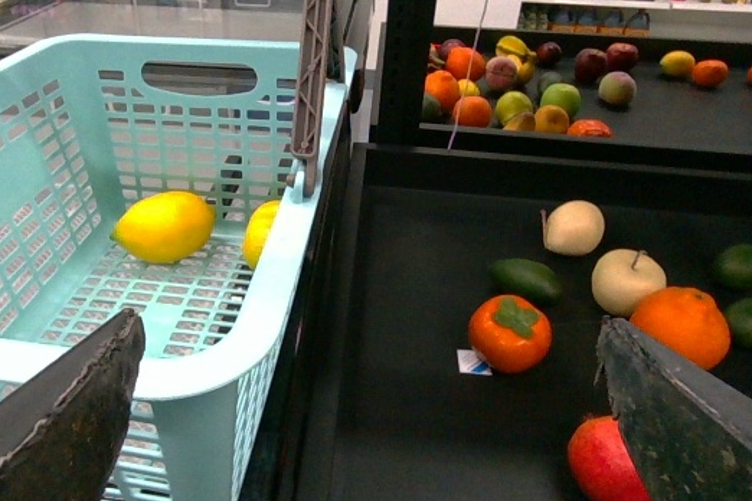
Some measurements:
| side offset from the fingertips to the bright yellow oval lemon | 14.1 cm left |
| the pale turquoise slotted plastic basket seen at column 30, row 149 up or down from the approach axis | down |
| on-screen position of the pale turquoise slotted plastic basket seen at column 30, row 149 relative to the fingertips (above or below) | above |
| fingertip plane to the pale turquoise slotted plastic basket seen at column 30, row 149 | 35.2 cm |
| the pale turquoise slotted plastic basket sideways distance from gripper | 24.3 cm left |
